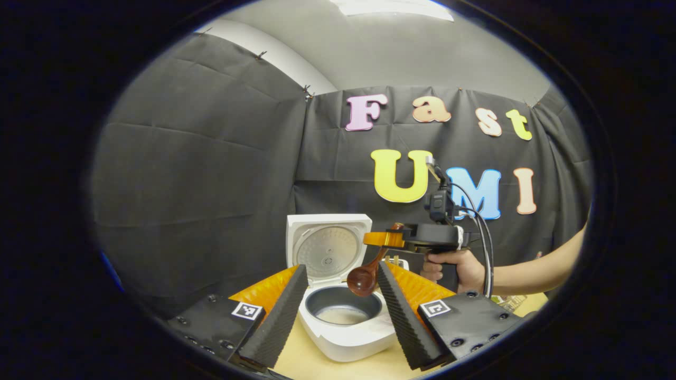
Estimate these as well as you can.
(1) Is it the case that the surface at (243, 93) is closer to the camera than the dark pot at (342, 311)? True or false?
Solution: False.
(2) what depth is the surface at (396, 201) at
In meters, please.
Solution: About 0.881 m from the camera.
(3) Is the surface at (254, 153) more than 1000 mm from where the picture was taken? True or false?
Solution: False.
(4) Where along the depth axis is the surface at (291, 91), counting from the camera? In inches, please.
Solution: The surface at (291, 91) sits about 40.7 in away.
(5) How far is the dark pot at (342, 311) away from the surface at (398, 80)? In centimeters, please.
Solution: 293.3 cm or so.
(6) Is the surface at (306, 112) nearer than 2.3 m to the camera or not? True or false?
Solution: True.
